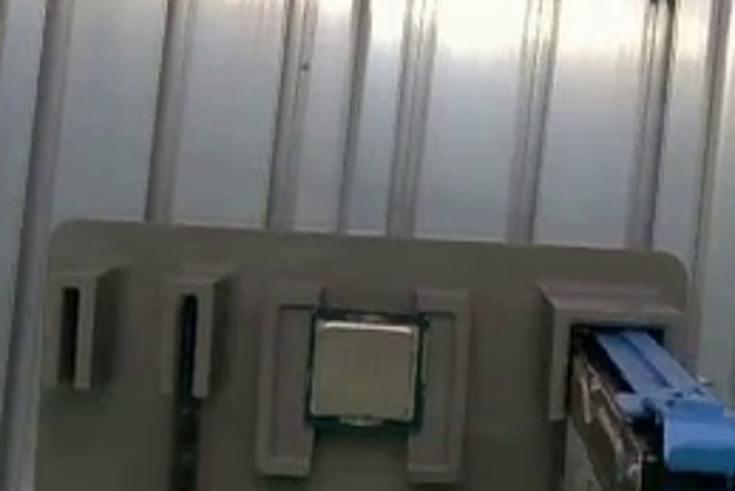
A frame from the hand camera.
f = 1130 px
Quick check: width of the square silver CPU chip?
Approximately 3.4 cm.
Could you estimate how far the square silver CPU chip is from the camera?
Approximately 35.3 cm.
